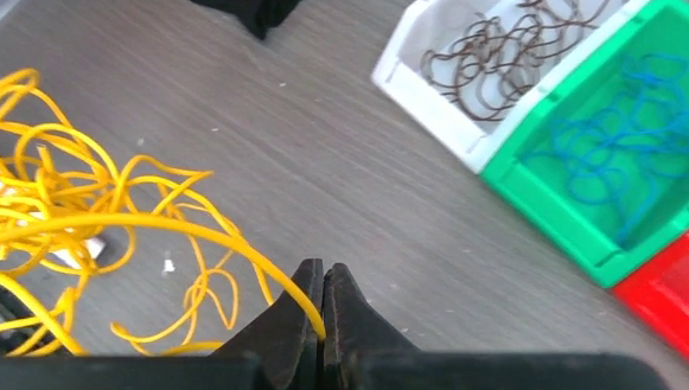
depth from camera for the spot at (386, 281)
1) 399 millimetres
2) 808 millimetres
3) 197 millimetres
4) 1636 millimetres
1)
depth from camera for the spot at (487, 293)
1) 865 millimetres
2) 261 millimetres
3) 580 millimetres
4) 389 millimetres
4)
depth from camera for the spot at (56, 4)
1) 527 millimetres
2) 1006 millimetres
1)
depth from camera for the spot at (198, 58)
1) 487 millimetres
2) 267 millimetres
1)
